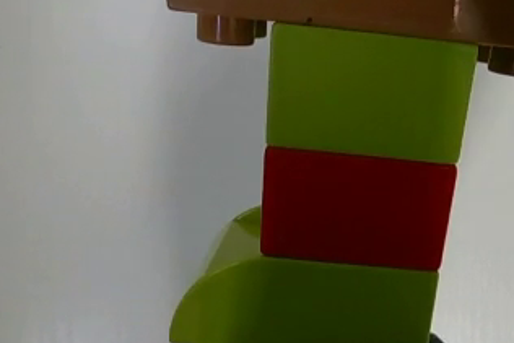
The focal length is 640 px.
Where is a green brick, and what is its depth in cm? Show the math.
Pixel: (355, 93)
Edges: (270, 84), (467, 105)
Apparent span = √((467 - 270)² + (105 - 84)²) = 198 px
Physical span ≈ 3.1 cm
Depth = focal length · physical span / apparent span = 640 · 3.1 / 198 = 10.0 cm
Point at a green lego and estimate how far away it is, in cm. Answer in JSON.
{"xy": [252, 303], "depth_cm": 11.2}
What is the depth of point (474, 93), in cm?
29.9
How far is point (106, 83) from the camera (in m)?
0.287
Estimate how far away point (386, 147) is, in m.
0.102
